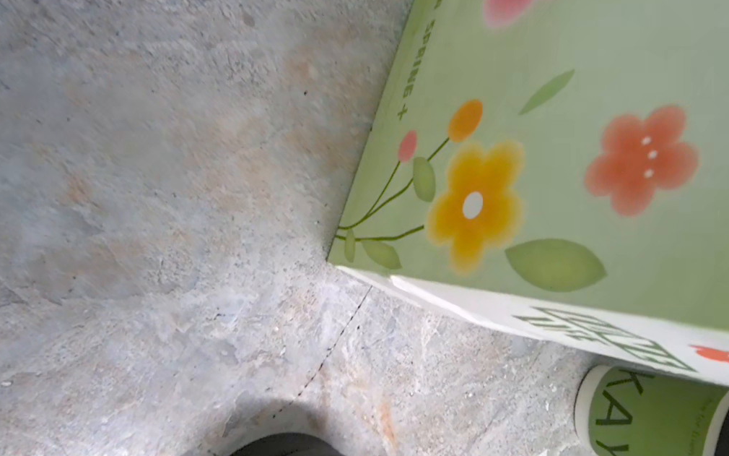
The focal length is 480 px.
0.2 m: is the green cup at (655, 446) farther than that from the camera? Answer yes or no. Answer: yes
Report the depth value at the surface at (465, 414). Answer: 0.292 m
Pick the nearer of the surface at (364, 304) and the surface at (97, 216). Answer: the surface at (97, 216)
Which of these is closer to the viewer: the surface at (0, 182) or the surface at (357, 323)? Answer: the surface at (0, 182)
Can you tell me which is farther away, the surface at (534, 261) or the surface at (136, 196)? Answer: the surface at (136, 196)
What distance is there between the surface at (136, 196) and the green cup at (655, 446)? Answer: 0.324 m
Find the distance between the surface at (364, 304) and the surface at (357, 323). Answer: 0.009 m
